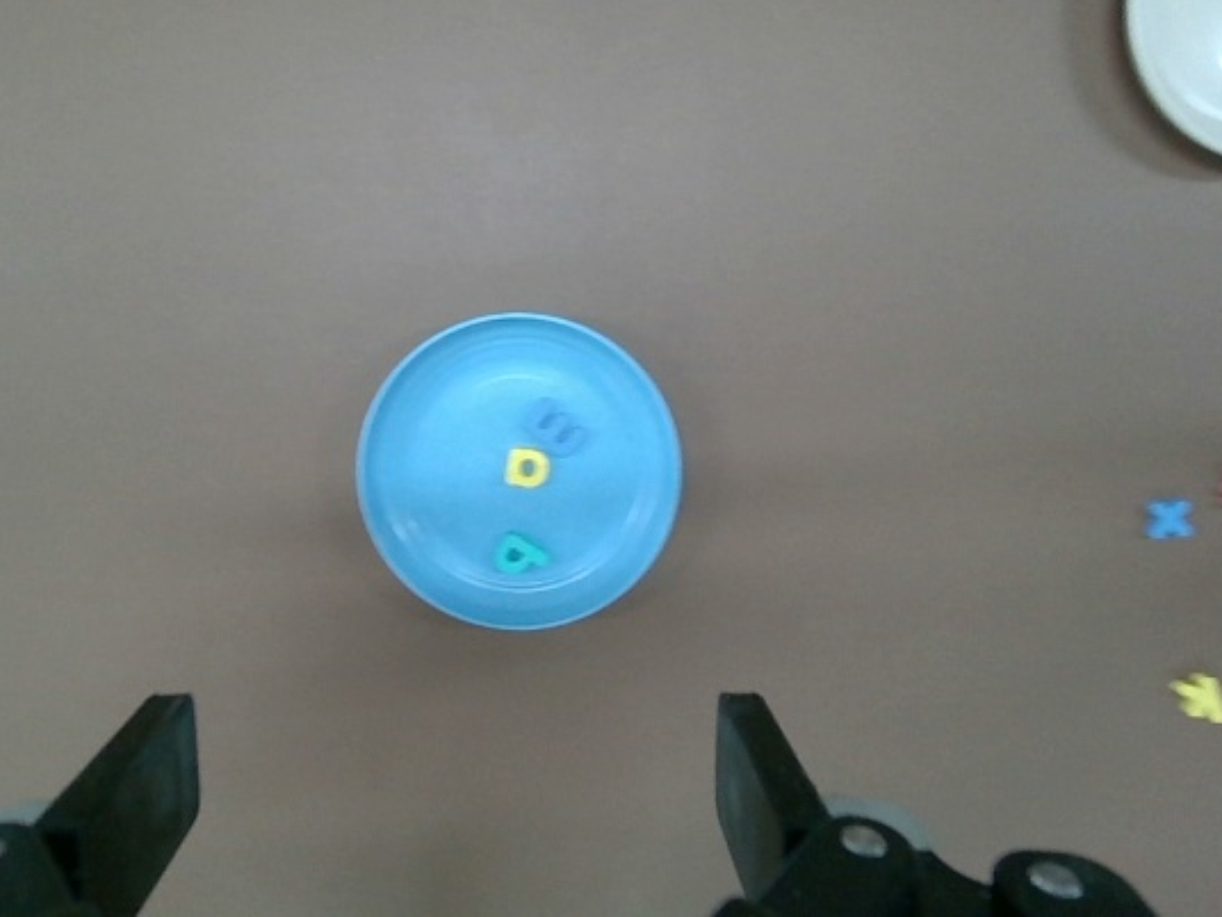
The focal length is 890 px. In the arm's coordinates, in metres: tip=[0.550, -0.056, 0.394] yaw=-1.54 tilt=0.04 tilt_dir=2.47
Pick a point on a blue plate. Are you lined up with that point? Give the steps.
Blue plate: at (520, 448)
Spot straight below the gripper: (516, 403)
Error right in the image ≈ 0.003 m
Error up in the image ≈ -0.028 m
Image right, in the arm's axes = (cos(yaw), sin(yaw)) = (cos(-1.54), sin(-1.54)) = (0.031, -1.000)
Image up, in the arm's axes = (-sin(yaw), cos(yaw)) = (1.000, 0.031)
Move = error right × image right + error up × image up = 0.003 × (0.031, -1.000) + (-0.028) × (1.000, 0.031) = (-0.028, -0.004) m
Target = tip + move = (0.550, -0.056) + (-0.028, -0.004) = (0.522, -0.060) m
Length of the move = √((-0.028)² + (-0.004)²) = 0.028 m
Lined up (within 0.02 m)? 0.028 ≥ 0.02, so no
